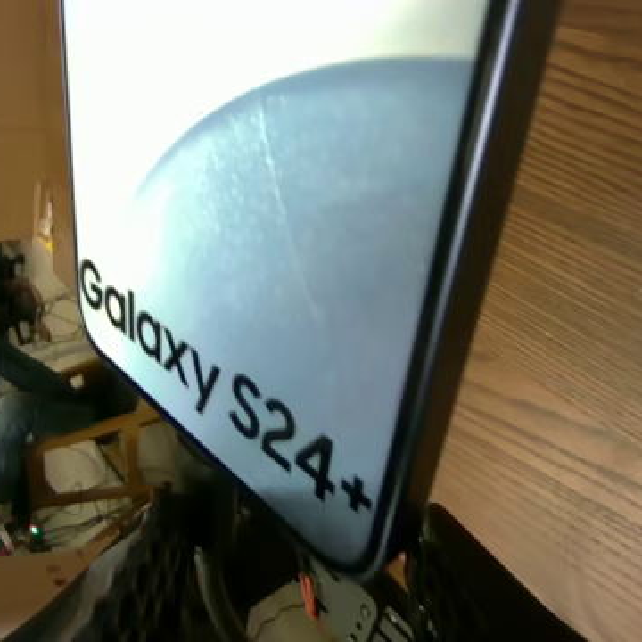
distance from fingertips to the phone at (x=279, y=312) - 0.043 meters
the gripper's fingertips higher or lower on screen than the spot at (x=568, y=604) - higher
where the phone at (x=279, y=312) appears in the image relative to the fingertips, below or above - above
